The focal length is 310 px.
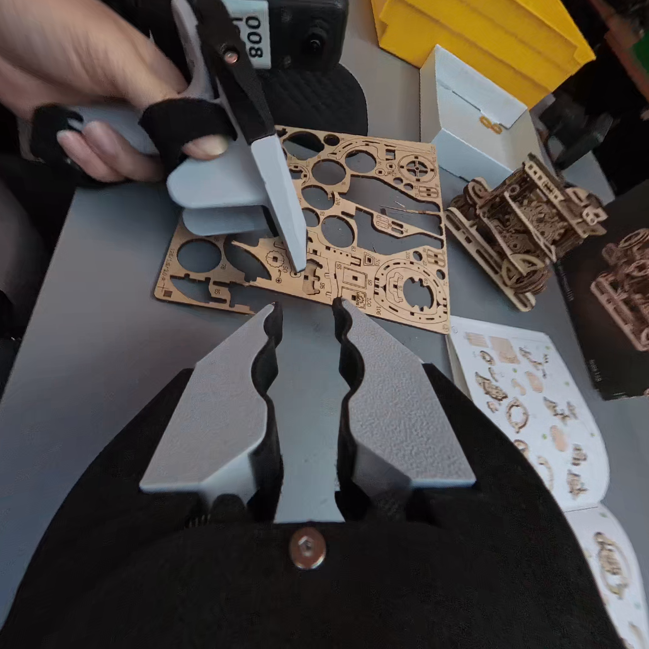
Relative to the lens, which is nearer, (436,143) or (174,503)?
(174,503)

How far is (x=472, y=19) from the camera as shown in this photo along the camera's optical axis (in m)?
0.40

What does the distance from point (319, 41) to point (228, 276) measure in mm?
162

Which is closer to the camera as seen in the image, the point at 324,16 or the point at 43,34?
the point at 43,34

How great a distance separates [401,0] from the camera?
379mm

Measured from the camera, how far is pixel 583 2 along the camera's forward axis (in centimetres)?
177.9

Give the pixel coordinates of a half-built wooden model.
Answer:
(520, 225)

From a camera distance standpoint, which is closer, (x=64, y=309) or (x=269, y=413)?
(x=269, y=413)

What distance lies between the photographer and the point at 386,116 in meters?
0.36

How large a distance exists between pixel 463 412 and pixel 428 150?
0.23 m

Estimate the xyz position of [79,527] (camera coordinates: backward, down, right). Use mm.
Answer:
(-54, 37, -45)

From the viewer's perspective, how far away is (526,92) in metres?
0.48

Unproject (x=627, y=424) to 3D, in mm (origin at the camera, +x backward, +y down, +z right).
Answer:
(-336, 105, 315)

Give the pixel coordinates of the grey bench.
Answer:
(82, 321)

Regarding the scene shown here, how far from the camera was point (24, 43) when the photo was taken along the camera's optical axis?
0.13 meters

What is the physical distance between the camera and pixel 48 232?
246 millimetres

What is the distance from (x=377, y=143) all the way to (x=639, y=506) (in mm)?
397

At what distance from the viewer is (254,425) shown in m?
0.07

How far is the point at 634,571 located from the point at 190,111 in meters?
0.43

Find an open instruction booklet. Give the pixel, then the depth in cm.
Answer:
(524,414), 25.0 cm
